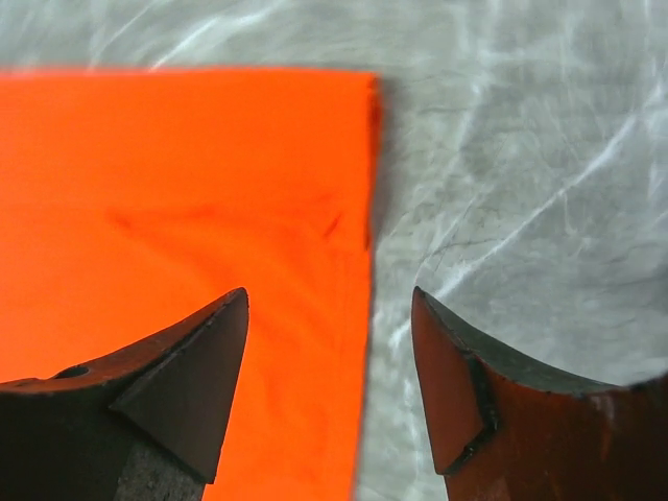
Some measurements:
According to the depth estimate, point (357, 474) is 25.9 cm from the camera.
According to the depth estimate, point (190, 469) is 9.4 cm from the camera.
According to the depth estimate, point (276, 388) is 25.7 cm from the camera.
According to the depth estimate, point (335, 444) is 25.4 cm from the camera.
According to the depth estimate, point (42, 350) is 31.3 cm from the camera.
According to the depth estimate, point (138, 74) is 23.6 cm from the camera.
